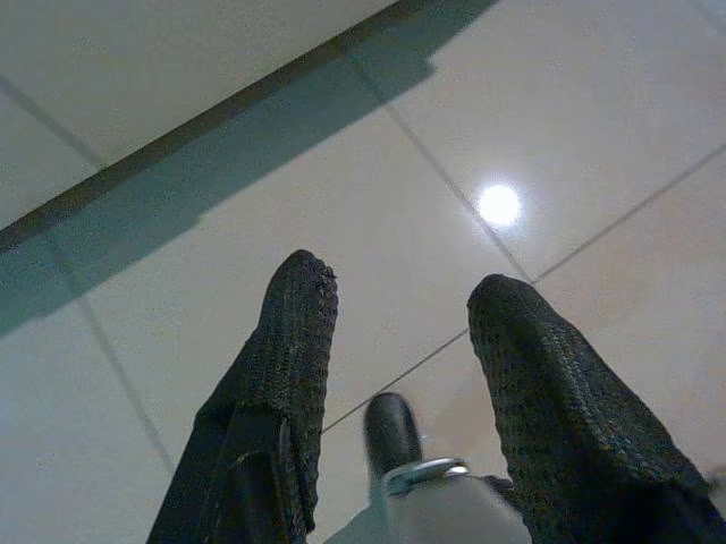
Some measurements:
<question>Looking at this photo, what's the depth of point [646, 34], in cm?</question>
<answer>Approximately 84.6 cm.</answer>
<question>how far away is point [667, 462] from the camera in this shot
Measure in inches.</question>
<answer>Close to 2.4 in.</answer>
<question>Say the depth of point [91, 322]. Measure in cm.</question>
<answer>Close to 67.0 cm.</answer>
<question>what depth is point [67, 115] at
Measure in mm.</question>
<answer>Somewhere near 525 mm.</answer>
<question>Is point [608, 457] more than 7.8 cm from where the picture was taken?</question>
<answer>No</answer>
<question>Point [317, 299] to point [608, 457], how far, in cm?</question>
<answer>Straight line: 5.3 cm.</answer>
